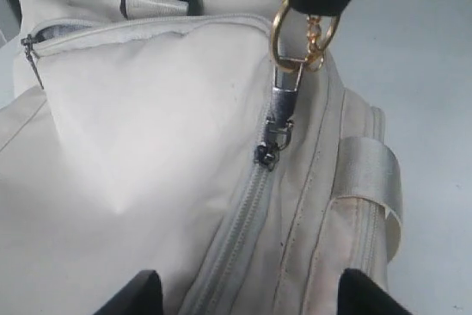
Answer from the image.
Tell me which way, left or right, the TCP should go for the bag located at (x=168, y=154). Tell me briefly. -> Confirmed: left.
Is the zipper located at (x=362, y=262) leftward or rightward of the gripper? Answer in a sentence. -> That's right.
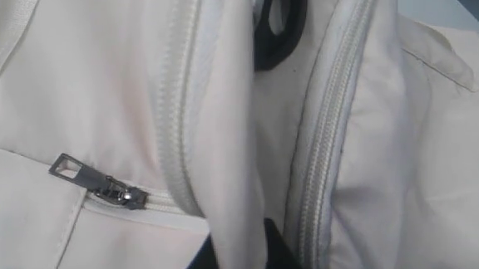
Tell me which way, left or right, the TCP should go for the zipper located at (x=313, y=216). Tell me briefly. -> Confirmed: right.
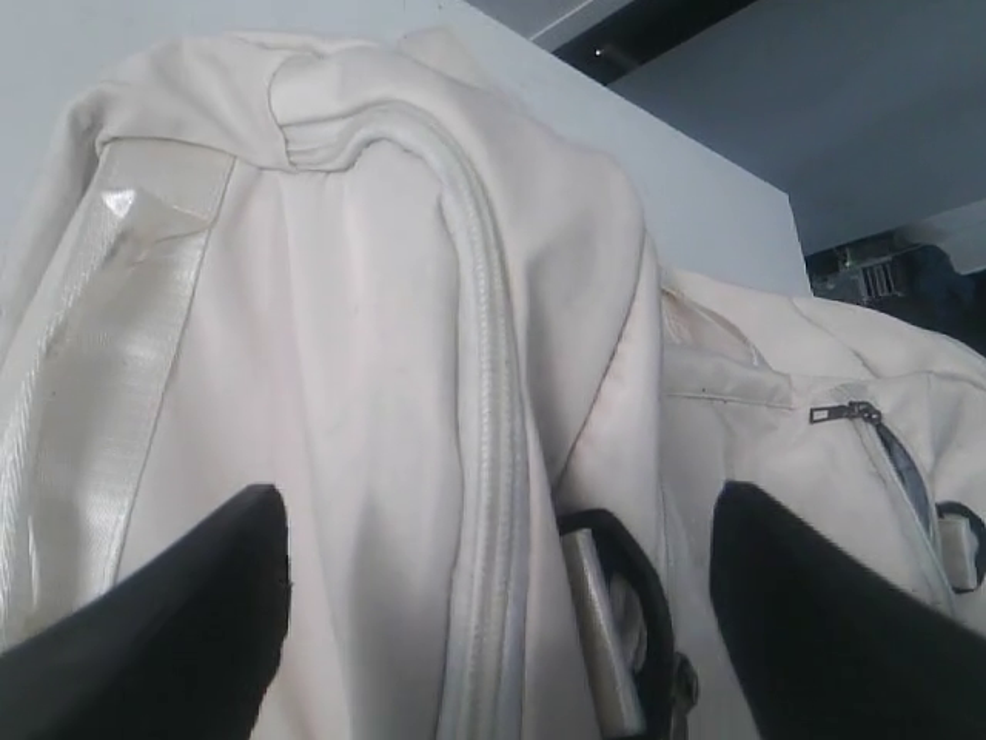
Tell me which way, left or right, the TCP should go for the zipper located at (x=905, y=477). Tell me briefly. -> Confirmed: right.
